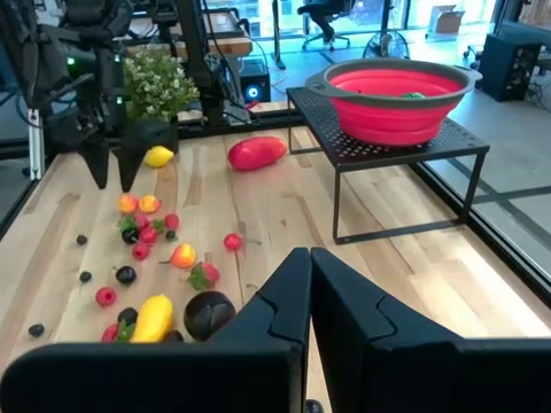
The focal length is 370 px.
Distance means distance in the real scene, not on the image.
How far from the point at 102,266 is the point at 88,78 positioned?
0.258 metres

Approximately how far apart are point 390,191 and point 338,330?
2.028 ft

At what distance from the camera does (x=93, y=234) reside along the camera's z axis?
1.935 feet

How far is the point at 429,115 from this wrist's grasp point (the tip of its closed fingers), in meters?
0.400

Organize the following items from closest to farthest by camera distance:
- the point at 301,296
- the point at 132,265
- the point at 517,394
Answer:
1. the point at 517,394
2. the point at 301,296
3. the point at 132,265

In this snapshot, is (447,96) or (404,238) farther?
(404,238)

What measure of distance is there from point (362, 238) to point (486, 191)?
6.196ft

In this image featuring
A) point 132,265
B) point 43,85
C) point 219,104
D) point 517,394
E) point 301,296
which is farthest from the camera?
point 219,104

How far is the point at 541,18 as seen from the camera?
11.633ft

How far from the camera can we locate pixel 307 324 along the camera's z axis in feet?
0.211

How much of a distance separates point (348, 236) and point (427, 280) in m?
0.128

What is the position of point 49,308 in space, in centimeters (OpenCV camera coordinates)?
(-28.3, 12.8, 46.9)

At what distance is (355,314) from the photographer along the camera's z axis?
0.066 m

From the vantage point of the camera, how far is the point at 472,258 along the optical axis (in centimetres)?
51.2

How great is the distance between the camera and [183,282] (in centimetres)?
49.7

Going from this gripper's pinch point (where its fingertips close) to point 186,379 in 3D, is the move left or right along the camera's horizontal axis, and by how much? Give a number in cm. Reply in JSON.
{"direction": "left", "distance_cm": 2.0}

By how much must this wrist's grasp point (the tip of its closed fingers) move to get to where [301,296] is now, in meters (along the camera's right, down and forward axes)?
(-0.007, -0.001, -0.035)

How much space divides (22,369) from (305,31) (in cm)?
501.8

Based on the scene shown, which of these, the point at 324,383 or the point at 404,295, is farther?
the point at 404,295

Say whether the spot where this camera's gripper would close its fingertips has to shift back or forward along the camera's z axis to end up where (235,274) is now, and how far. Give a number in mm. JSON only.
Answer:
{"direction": "forward", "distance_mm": 397}

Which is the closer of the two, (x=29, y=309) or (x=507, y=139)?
(x=29, y=309)

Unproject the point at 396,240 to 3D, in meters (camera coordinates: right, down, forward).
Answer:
(0.179, 0.050, 0.551)

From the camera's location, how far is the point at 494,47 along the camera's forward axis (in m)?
3.072

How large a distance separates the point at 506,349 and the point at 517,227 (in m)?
2.156

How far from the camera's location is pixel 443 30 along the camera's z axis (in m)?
4.559

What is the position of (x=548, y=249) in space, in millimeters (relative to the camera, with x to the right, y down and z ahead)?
(1262, 199, 1698)

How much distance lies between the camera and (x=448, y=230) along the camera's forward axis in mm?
563
